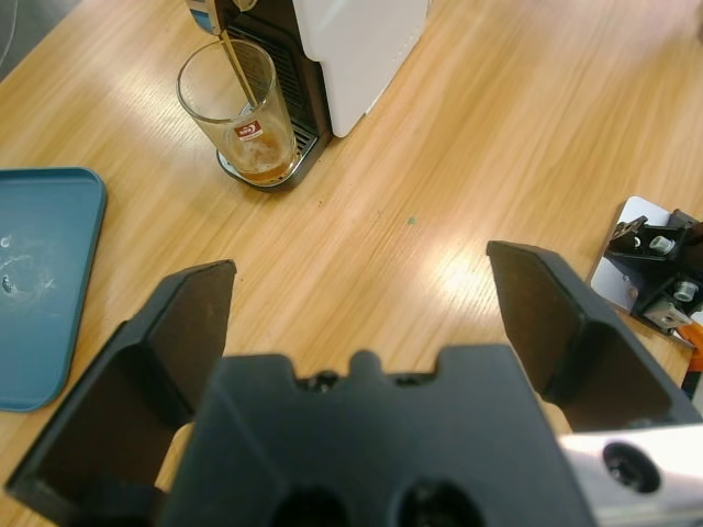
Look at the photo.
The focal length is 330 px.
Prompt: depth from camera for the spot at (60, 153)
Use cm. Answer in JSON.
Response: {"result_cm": 34.7}

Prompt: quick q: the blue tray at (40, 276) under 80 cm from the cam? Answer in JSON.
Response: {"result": true}

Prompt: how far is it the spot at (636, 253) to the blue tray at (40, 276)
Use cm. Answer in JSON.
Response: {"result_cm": 55.3}

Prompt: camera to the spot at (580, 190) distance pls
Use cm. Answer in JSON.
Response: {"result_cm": 32.1}

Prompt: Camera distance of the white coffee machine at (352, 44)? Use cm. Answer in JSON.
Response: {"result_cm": 25.6}

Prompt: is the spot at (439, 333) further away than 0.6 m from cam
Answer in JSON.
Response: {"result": false}

